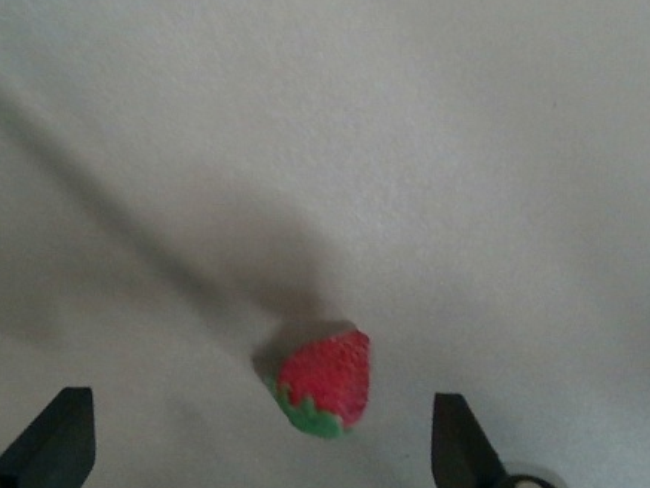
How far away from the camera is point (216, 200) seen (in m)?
0.181

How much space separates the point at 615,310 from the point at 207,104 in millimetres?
169

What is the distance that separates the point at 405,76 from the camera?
184mm

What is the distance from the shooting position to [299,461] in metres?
0.211

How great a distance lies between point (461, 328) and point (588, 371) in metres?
0.058

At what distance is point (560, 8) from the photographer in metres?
0.189

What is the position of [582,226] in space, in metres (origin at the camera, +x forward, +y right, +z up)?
(0.212, 0.093, 0.006)

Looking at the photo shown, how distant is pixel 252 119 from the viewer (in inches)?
6.98

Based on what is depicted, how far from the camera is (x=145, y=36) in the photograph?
164 millimetres

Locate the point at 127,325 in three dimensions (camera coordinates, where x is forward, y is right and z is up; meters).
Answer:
(0.186, -0.064, -0.026)

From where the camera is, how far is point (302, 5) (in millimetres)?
172

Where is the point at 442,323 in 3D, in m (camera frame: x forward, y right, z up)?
(0.210, 0.042, -0.028)

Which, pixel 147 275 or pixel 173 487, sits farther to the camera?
pixel 173 487

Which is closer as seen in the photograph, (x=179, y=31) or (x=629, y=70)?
(x=179, y=31)

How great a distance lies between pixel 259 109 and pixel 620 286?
15.1 cm

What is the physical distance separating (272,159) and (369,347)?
0.243ft

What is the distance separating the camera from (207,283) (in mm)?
188

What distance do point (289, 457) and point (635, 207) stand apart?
0.155 meters

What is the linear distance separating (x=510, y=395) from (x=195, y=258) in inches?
5.09

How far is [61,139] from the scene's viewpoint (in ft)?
0.547

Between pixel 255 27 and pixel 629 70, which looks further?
pixel 629 70
